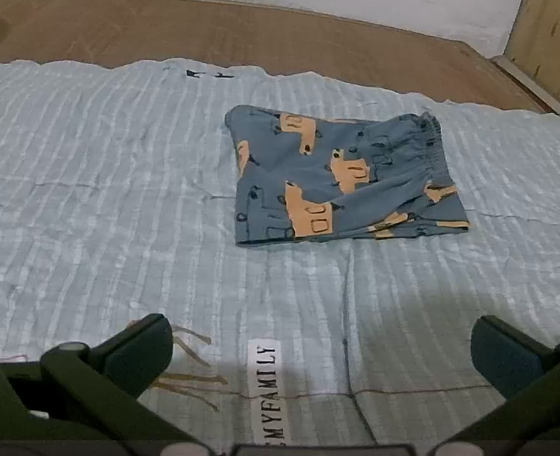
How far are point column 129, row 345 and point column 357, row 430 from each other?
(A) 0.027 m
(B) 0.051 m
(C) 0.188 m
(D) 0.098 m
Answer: C
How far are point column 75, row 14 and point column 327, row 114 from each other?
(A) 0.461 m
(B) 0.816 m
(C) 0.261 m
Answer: B
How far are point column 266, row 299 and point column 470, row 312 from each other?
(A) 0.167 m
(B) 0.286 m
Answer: A
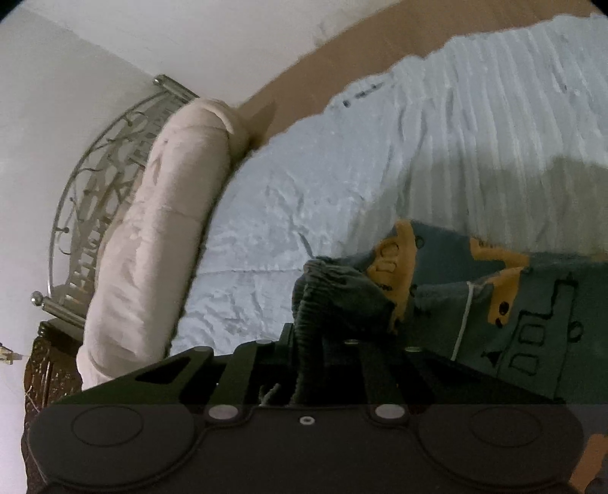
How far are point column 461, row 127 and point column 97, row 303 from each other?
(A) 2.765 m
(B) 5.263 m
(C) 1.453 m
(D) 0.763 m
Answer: D
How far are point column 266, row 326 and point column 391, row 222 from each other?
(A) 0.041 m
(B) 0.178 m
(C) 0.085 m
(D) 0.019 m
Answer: B
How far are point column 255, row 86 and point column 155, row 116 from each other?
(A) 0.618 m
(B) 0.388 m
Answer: A
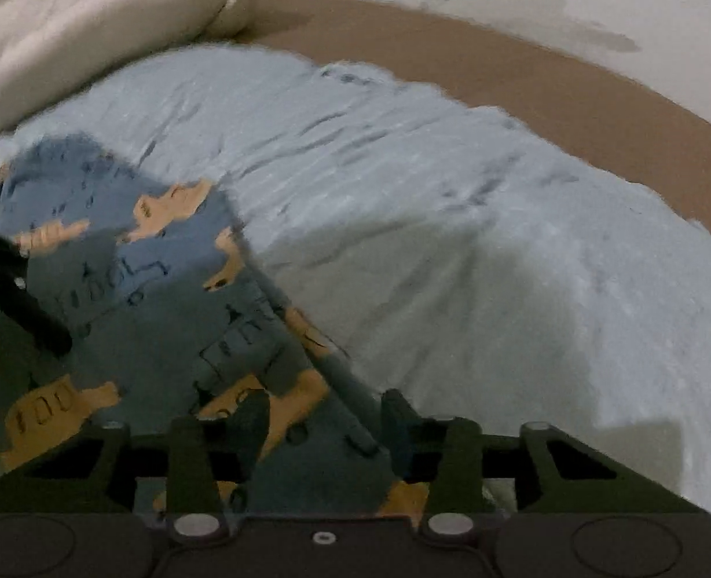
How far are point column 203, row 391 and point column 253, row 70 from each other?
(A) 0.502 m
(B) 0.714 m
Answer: A
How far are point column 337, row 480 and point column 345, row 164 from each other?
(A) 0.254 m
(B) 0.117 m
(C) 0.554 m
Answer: A
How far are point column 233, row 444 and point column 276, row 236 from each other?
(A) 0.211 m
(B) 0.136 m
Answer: A
